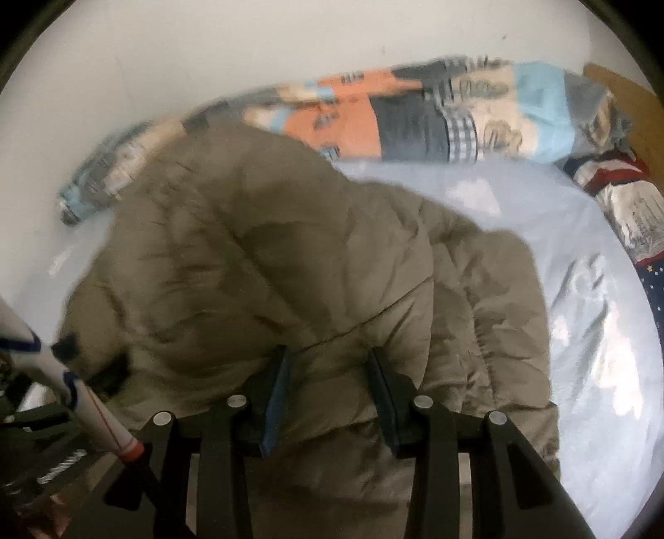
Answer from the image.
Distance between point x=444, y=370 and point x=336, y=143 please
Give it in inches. I get 14.9 inches.
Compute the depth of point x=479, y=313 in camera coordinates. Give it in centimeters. Roughly 14.4 centimeters from the viewpoint.
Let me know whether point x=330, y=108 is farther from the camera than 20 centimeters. Yes.
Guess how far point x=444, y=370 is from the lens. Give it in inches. Roughly 4.8 inches from the viewpoint.
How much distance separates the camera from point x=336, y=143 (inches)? Depth: 14.6 inches.
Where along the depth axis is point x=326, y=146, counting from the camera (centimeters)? Estimated at 37.9 centimeters.
